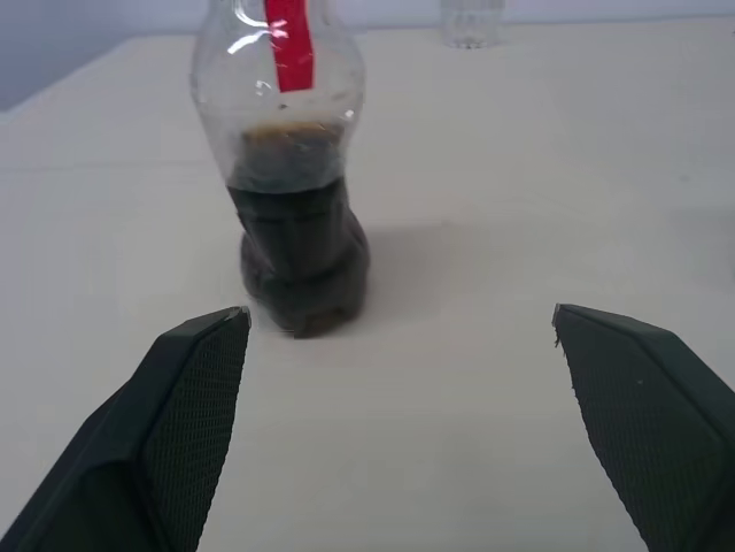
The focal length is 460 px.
[INFO] the spot at pixel (435, 46) vs the spot at pixel (227, 321) nearer camera: spot at pixel (227, 321)
[INFO] measured depth of the spot at pixel (278, 76) (mm): 137
[INFO] the spot at pixel (339, 160)/the spot at pixel (636, 399) farther from lens: spot at pixel (339, 160)
[INFO] real distance the spot at pixel (272, 77) to the spot at pixel (227, 321) (mm): 84
[INFO] the spot at pixel (160, 534) camera range (mm): 61
[INFO] the spot at pixel (272, 77) camera range (mm): 137
[INFO] estimated 3D distance, the spot at pixel (278, 76) to the spot at pixel (339, 160) (mm): 33
